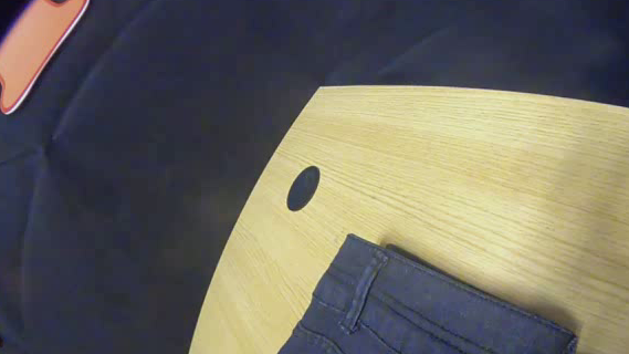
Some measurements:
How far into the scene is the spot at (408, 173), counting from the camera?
around 27.3 centimeters
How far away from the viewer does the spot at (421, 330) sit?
around 16.1 centimeters
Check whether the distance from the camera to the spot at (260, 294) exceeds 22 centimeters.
yes
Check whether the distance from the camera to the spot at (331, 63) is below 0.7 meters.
yes
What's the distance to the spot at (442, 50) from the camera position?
around 55.2 centimeters
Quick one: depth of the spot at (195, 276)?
around 51.4 centimeters
